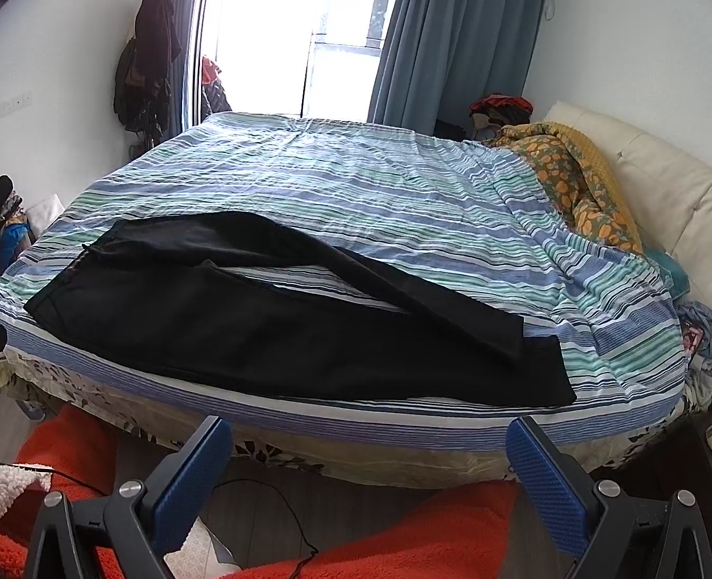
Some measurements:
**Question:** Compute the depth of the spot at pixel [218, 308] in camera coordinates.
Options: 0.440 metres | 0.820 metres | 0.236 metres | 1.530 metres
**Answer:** 0.440 metres

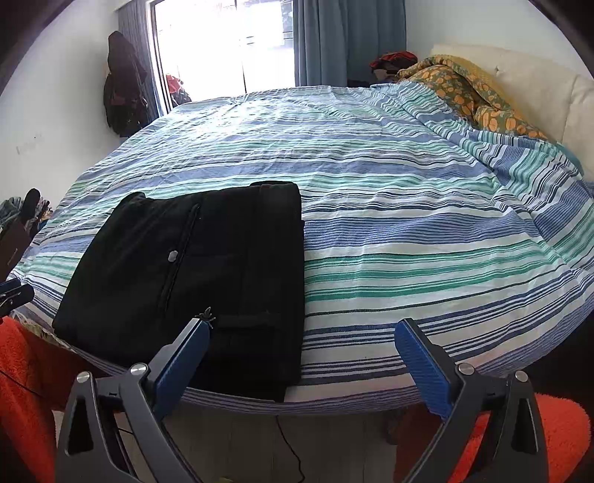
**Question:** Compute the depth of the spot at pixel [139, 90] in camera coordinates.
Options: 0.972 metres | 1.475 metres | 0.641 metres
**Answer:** 1.475 metres

